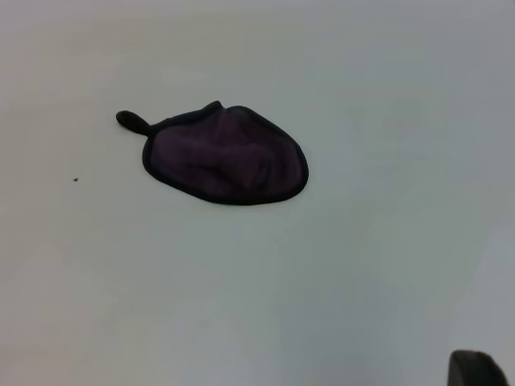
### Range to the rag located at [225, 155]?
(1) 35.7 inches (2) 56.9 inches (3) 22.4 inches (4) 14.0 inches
3

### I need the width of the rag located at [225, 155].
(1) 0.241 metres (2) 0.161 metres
2

